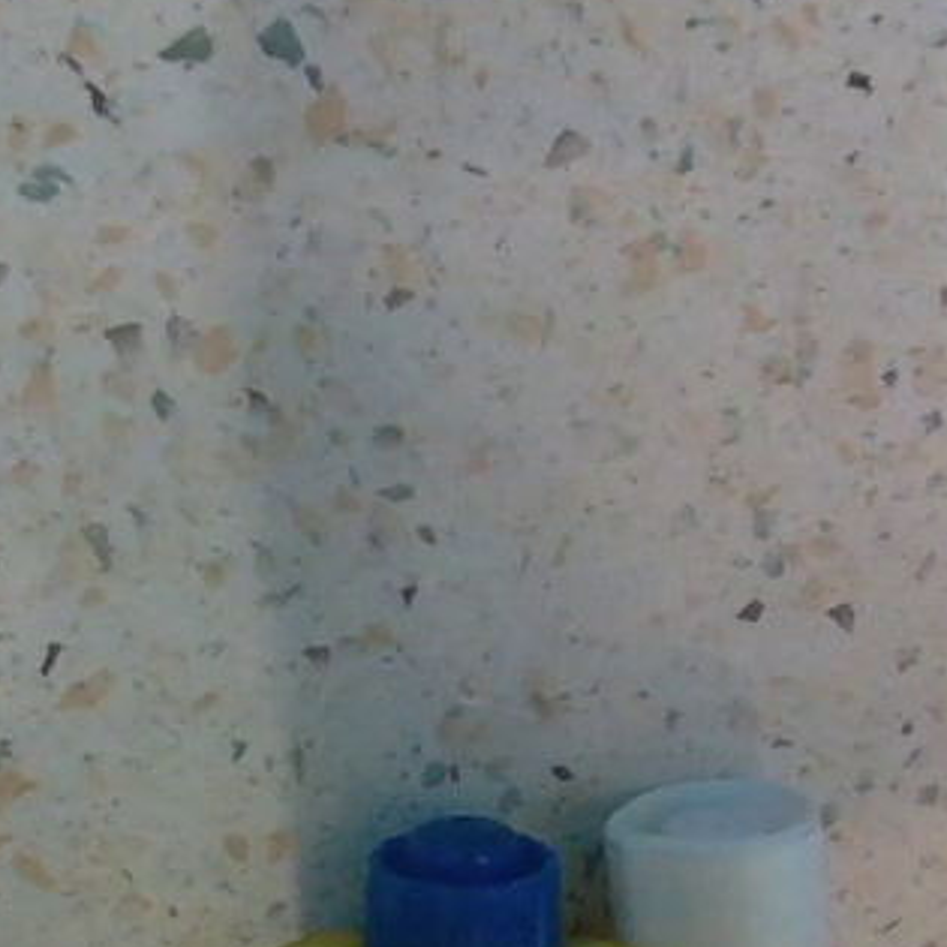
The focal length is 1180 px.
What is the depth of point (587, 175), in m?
0.091
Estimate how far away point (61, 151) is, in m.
0.084
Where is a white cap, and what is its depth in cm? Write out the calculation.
Pixel: (717, 864)
Endpoints: (614, 907), (828, 907)
Size in the image = 828 - 614 = 214 px
Actual size ~ 1.7 cm
Distance from the camera = focal length * actual size / size in the image = 1180 * 1.7 / 214 = 9.4 cm
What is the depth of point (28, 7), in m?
0.082
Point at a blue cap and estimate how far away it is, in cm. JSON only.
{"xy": [461, 894], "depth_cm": 8.4}
